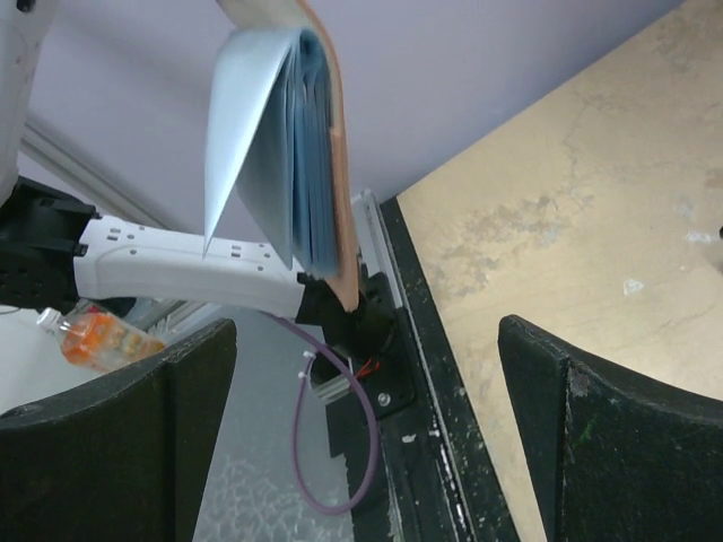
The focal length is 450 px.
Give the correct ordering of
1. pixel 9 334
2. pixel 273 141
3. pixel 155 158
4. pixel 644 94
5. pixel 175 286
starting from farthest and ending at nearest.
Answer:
pixel 9 334
pixel 155 158
pixel 644 94
pixel 175 286
pixel 273 141

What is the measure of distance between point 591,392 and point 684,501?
2.5 cm

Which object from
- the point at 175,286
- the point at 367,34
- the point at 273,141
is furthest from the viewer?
the point at 367,34

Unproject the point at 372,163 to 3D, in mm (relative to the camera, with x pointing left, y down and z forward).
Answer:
(-5, -179, 698)

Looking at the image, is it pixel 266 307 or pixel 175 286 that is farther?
pixel 266 307

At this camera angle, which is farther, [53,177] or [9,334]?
[9,334]

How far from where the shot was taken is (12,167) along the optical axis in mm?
328

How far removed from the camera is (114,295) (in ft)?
1.27

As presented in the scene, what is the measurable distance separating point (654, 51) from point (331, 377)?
570mm

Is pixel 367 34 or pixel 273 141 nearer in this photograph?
pixel 273 141

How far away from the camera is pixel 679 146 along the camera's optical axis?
0.45 m

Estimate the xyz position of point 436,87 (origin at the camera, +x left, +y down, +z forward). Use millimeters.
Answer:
(-96, -269, 627)

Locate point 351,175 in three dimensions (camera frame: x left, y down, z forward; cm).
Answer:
(2.7, -16.2, 71.2)

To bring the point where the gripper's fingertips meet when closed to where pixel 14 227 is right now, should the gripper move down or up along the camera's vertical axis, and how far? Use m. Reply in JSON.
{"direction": "up", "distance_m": 0.055}

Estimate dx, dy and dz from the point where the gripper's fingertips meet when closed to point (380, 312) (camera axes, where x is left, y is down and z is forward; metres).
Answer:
(-0.014, 0.026, 0.379)

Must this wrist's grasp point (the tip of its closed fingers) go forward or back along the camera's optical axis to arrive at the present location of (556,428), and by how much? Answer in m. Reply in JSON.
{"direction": "back", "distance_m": 0.046}

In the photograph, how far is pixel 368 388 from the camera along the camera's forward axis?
50.2cm

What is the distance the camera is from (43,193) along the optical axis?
0.38 m

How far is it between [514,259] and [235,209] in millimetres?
446

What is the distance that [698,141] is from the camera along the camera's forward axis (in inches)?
17.31

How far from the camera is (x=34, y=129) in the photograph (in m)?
0.58

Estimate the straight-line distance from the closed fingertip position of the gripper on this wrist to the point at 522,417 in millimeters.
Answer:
56

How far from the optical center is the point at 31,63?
0.29m

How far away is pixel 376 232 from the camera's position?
673 mm

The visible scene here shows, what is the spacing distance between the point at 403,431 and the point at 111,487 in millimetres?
399

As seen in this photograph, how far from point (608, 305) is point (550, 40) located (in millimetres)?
402

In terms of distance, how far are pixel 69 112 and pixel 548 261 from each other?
2.077ft
